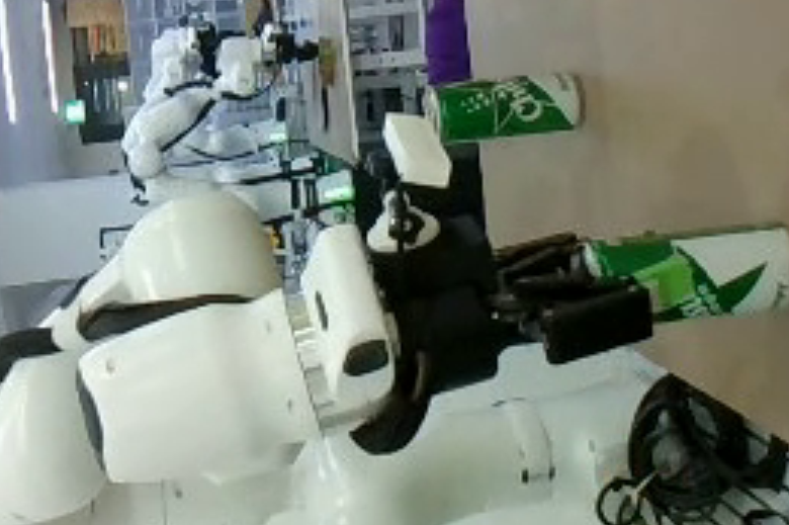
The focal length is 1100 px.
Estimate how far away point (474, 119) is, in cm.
93.4
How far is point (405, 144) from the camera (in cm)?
60.6
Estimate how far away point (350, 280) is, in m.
0.552
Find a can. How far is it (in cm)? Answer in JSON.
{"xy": [711, 271], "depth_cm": 61.7}
